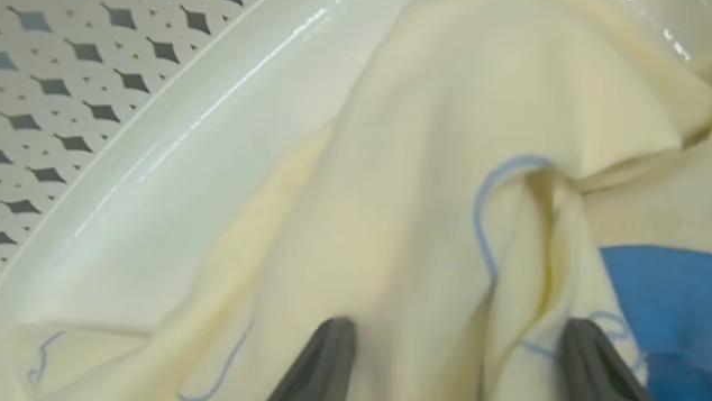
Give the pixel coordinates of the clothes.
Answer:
[438, 143]

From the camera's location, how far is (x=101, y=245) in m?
0.198

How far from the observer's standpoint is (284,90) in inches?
7.28

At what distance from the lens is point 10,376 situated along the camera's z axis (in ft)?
0.628

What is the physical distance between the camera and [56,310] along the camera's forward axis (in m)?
0.199

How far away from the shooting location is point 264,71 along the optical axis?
185mm

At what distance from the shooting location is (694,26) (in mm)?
174
